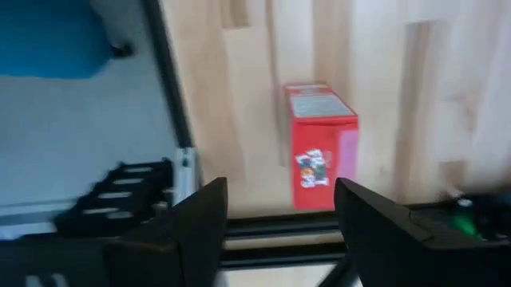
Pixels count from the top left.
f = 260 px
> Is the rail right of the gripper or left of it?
left
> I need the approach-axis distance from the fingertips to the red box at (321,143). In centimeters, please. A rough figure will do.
6
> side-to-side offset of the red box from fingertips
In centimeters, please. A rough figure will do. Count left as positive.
-3
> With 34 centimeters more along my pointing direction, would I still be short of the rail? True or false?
false
